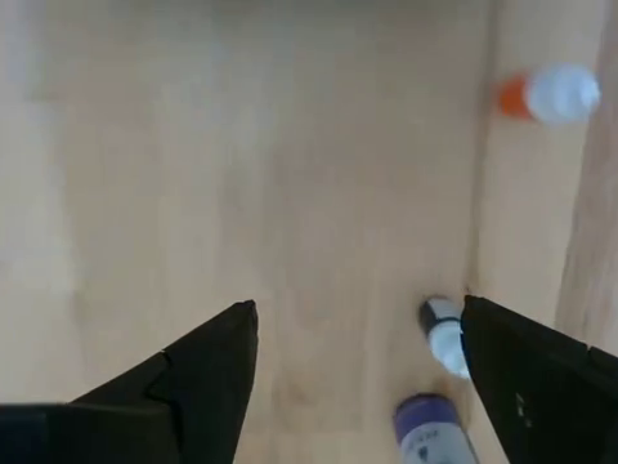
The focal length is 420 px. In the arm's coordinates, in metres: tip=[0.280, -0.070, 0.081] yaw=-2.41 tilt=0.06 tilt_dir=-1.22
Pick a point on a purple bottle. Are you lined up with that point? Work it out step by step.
Purple bottle: at (430, 432)
Spot straight below the gripper: (336, 224)
Gap right in the image ≈ 0.042 m
Gap up in the image ≈ -0.088 m
Image right, in the arm's axes = (cos(yaw), sin(yaw)) = (cos(-2.41), sin(-2.41)) = (-0.744, -0.668)
Image up, in the arm's axes = (-sin(yaw), cos(yaw)) = (0.668, -0.744)
Move = gap right × image right + gap up × image up = 0.042 × (-0.744, -0.668) + (-0.088) × (0.668, -0.744) = (-0.090, 0.037) m
Target = tip + move = (0.280, -0.070) + (-0.090, 0.037) = (0.190, -0.033) m
Length of the move = √((-0.090)² + 0.037²) = 0.097 m
Lined up (within 0.02 m)? 0.097 ≥ 0.02, so no
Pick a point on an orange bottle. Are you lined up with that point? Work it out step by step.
Orange bottle: at (551, 94)
Spot straight below the gripper: (336, 224)
Gap right in the image ≈ 0.074 m
Gap up in the image ≈ 0.055 m
Image right, in the arm's axes = (cos(yaw), sin(yaw)) = (cos(-2.41), sin(-2.41)) = (-0.744, -0.668)
Image up, in the arm's axes = (-sin(yaw), cos(yaw)) = (0.668, -0.744)
Move = gap right × image right + gap up × image up = 0.074 × (-0.744, -0.668) + 0.055 × (0.668, -0.744) = (-0.018, -0.090) m
Target = tip + move = (0.280, -0.070) + (-0.018, -0.090) = (0.262, -0.160) m
Length of the move = √((-0.018)² + (-0.090)²) = 0.092 m
Lined up (within 0.02 m)? 0.092 ≥ 0.02, so no
